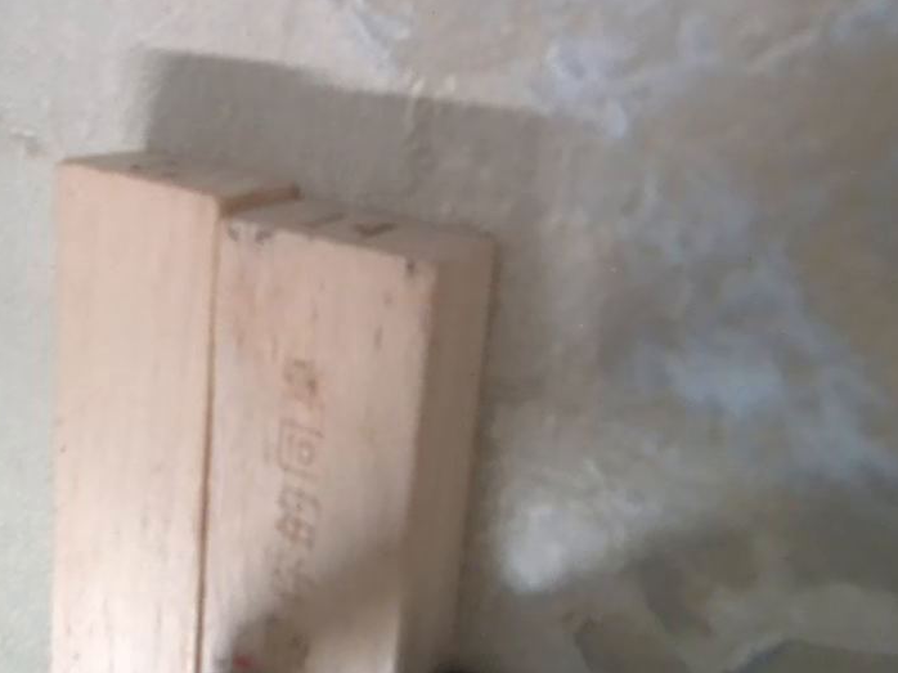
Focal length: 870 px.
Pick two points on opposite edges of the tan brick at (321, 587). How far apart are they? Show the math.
Physical size ≈ 2.7 cm
Edge pixels: (205, 576), (456, 601)
Size in pixels = √((456 - 205)² + (601 - 576)²) = 252 px
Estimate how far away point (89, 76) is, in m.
0.12
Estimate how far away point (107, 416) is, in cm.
10.1
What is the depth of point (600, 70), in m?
0.08
